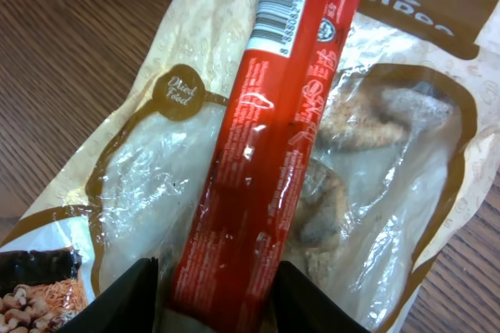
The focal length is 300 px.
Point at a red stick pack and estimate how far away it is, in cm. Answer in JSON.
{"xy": [226, 268], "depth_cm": 8.5}
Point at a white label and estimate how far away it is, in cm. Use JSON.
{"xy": [278, 14], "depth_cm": 10.0}
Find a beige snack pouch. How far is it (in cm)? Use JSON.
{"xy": [416, 139], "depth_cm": 9.8}
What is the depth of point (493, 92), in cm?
9.7
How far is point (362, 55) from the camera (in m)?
0.099
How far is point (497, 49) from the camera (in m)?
0.099
